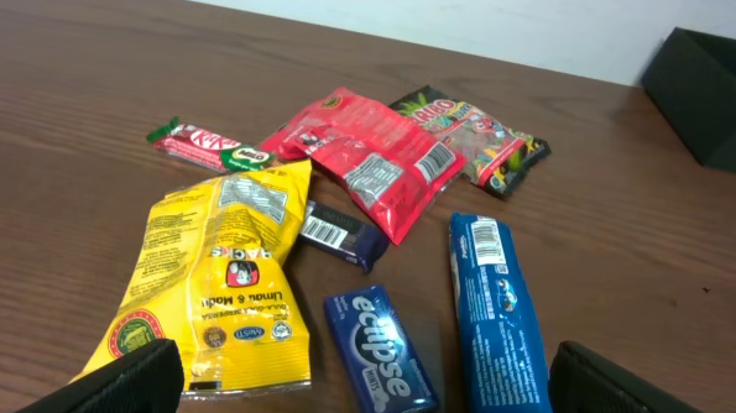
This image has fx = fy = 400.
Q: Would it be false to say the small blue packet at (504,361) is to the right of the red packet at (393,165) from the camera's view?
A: no
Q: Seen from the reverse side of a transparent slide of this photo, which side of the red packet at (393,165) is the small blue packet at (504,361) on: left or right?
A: left
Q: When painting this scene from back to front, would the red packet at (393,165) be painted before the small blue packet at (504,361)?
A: yes
